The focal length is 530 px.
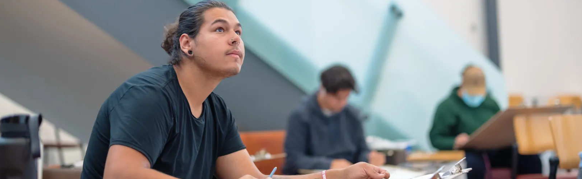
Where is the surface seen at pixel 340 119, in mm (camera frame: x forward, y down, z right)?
(2900, 163, 270)

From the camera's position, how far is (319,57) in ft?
11.5

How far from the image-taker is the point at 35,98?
442 centimetres

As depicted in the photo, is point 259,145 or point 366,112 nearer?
point 259,145

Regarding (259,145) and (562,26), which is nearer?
(259,145)

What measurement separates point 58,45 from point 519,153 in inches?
122

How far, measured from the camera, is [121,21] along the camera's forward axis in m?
2.79

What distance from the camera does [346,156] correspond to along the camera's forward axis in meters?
2.90

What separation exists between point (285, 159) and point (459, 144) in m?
1.13

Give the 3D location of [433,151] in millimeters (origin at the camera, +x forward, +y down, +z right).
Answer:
(4073, 478, 1091)

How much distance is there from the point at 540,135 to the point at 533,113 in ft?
0.58

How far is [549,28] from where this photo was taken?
8829 millimetres

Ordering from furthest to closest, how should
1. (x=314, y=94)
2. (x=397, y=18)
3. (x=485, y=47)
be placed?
(x=485, y=47)
(x=397, y=18)
(x=314, y=94)

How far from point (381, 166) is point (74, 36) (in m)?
2.25

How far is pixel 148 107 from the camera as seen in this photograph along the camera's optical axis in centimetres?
112

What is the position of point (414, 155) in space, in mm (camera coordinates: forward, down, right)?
(3593, 444, 838)

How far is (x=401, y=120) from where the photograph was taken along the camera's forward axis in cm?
412

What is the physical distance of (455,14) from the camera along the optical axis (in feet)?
27.0

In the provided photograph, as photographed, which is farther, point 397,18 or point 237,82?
point 397,18

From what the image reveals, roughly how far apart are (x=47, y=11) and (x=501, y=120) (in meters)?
2.74

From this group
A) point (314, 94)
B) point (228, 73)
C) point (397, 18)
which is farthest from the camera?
point (397, 18)

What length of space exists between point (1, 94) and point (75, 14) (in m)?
1.65

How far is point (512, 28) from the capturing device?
8.54 meters
